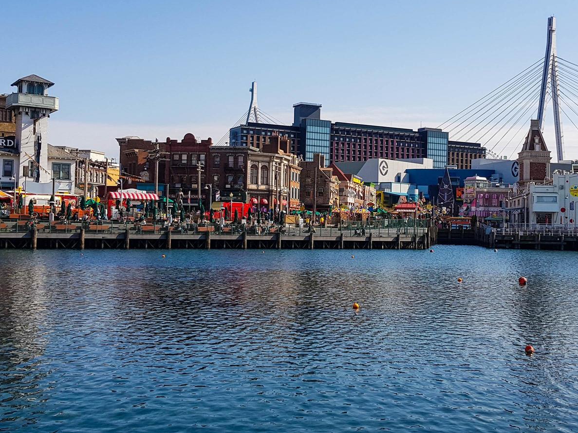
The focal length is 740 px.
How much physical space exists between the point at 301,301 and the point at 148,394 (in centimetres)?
2105

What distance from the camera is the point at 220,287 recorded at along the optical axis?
4949cm

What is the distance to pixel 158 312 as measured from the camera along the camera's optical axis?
127ft

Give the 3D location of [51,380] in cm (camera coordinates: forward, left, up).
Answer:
(2503, 768, -533)

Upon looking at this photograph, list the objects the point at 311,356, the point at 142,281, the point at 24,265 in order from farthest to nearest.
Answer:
1. the point at 24,265
2. the point at 142,281
3. the point at 311,356

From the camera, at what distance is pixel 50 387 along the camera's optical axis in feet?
79.2

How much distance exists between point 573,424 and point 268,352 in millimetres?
12663

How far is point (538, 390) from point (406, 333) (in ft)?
33.3

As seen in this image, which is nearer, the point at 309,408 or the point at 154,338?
the point at 309,408

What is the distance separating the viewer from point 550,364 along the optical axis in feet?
90.3

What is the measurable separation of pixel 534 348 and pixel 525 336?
2.76 meters

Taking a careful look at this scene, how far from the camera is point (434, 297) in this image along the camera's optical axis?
152ft

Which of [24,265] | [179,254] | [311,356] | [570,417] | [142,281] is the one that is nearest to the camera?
[570,417]

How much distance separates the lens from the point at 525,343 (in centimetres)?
3151

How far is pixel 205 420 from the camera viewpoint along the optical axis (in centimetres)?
2096

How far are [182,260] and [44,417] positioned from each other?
49.9m

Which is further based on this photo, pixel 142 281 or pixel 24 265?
pixel 24 265

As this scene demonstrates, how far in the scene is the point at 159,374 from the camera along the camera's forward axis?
25847mm

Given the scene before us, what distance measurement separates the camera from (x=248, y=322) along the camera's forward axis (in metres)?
36.0

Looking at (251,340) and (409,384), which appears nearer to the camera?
(409,384)

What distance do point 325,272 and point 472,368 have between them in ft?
117

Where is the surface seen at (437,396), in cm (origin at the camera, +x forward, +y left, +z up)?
(2315, -468, -568)

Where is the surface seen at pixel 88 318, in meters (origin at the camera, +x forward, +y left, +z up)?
(36.56, 9.51, -4.87)
